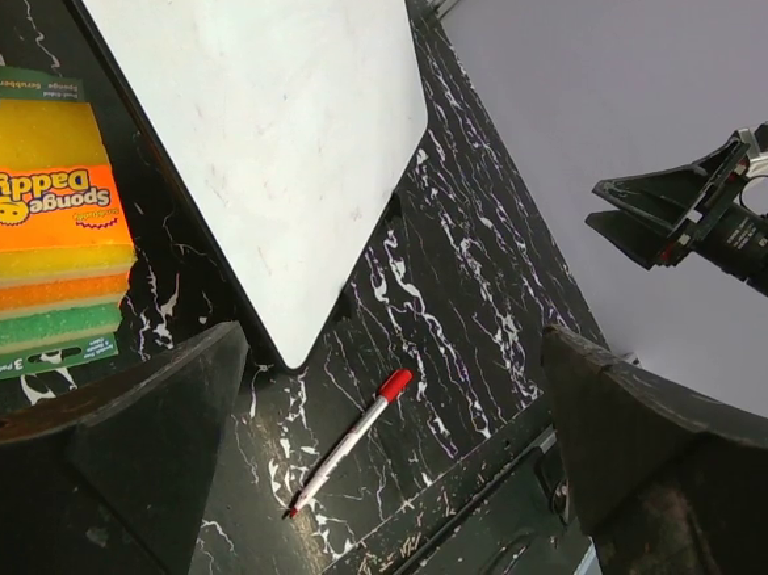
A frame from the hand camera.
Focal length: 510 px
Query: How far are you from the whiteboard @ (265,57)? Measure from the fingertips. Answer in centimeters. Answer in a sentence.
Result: From the end effector fingertips to the whiteboard it is 25.2 centimetres.
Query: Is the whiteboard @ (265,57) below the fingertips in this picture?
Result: No.
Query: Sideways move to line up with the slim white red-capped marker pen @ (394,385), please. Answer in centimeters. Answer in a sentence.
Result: Lining my fingers up with the slim white red-capped marker pen takes a sideways move of 0.1 centimetres right.
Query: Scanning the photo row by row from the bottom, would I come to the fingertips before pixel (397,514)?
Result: No.
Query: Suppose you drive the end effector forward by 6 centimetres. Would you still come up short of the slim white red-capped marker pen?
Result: yes
